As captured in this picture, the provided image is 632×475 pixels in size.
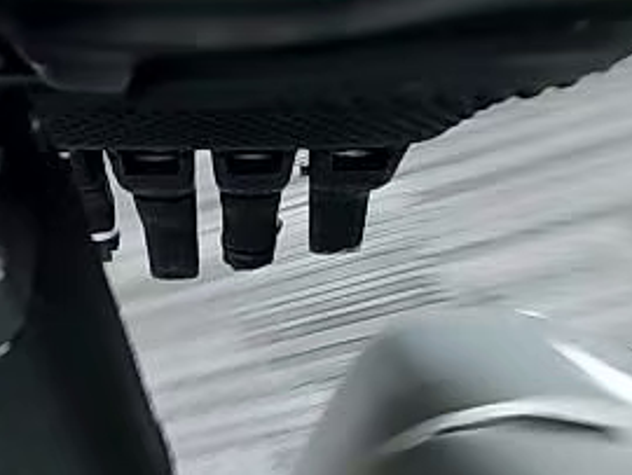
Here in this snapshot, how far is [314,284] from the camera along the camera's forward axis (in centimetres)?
59.1

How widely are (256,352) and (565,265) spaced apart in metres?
0.25

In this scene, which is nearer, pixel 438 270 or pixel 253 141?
pixel 253 141

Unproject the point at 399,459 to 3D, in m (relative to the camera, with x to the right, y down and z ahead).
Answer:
(0.020, 0.054, 0.172)

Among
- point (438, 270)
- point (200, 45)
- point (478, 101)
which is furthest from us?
point (438, 270)

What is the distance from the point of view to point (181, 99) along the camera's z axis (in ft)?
0.22

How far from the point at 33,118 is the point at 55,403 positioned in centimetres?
2.7

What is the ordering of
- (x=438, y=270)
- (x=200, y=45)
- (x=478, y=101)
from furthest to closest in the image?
(x=438, y=270)
(x=478, y=101)
(x=200, y=45)

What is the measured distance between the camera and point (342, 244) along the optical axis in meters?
0.15

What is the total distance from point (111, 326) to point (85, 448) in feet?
0.04

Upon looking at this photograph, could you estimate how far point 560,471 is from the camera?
0.16 meters

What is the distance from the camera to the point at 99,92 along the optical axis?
0.06m

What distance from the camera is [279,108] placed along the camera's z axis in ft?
0.24

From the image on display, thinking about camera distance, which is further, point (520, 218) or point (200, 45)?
point (520, 218)

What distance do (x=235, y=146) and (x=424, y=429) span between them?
0.14 m

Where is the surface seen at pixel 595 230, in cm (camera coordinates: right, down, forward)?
(20.9, -0.2, 59.3)

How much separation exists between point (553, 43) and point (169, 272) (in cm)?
11.2

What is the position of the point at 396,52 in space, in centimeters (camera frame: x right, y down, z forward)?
(0.6, -1.5, 6.2)

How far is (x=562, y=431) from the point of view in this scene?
7.36 inches

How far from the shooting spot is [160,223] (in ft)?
0.45

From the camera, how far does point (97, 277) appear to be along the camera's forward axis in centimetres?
6.8

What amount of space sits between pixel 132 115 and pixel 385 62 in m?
0.03
